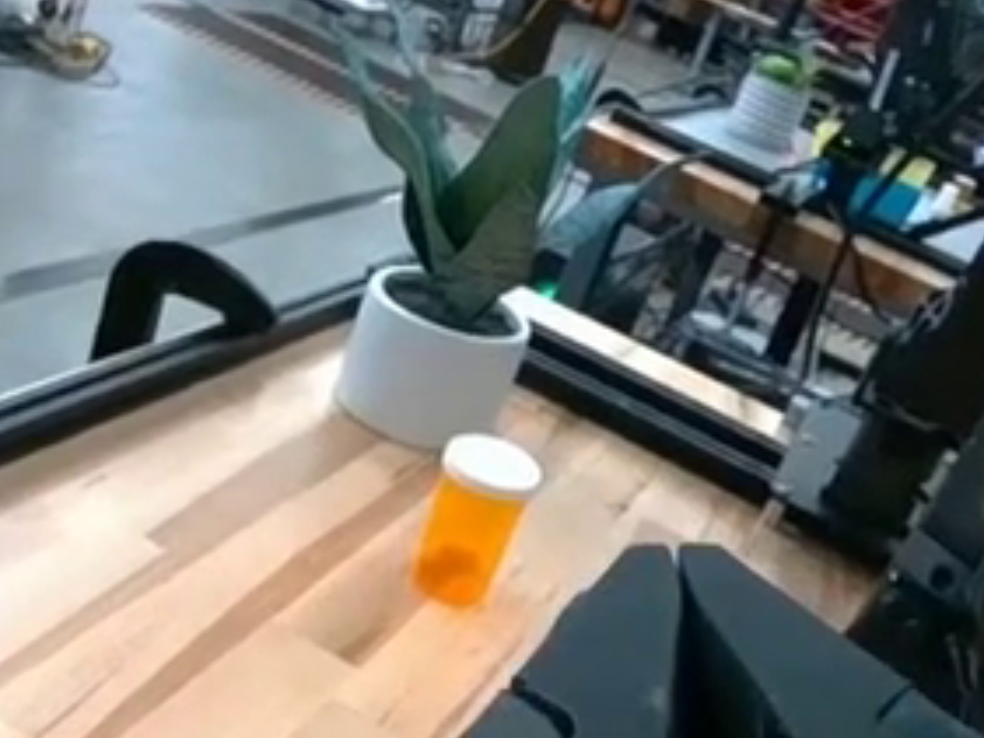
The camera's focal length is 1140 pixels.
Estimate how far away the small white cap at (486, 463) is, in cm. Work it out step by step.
True size ≈ 4.5 cm
Endpoints: (447, 444), (534, 488)
Size in the image = √((534 − 447)² + (488 − 444)²) = 97 px
Depth = focal length × true size / size in the image = 1140 × 4.5 / 97 = 52.9 cm
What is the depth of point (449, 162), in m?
0.60
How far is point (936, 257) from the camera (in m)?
1.74
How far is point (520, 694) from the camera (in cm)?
7.3
